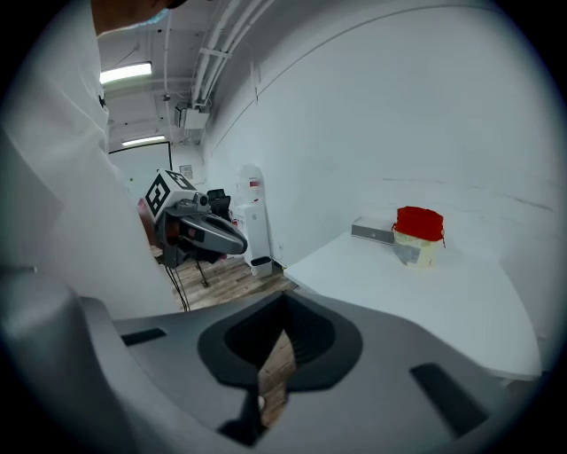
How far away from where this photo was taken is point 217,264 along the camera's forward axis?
1.799 m

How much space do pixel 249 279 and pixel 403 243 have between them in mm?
1469

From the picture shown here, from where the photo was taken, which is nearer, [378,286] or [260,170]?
[378,286]

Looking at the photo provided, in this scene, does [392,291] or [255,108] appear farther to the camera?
[255,108]

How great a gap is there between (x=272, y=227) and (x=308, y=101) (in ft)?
4.125

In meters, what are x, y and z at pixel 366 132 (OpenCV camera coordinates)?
(0.458, -0.509, 0.576)

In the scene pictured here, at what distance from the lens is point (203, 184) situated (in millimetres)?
4263

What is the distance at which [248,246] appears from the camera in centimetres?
154.6

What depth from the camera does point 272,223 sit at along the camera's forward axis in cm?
153.0

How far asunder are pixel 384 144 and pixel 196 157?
527.1 centimetres

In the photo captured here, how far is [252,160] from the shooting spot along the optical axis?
60.72 inches

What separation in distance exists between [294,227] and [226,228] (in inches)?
41.15

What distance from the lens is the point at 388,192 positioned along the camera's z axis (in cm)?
58.8

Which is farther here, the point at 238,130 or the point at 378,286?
the point at 238,130

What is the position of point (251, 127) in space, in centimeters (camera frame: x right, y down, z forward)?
(-38.0, -118.6, 138.6)

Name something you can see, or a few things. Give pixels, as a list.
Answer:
- container (418,235)

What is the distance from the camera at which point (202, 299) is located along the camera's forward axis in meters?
1.164

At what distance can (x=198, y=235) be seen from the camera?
0.183m
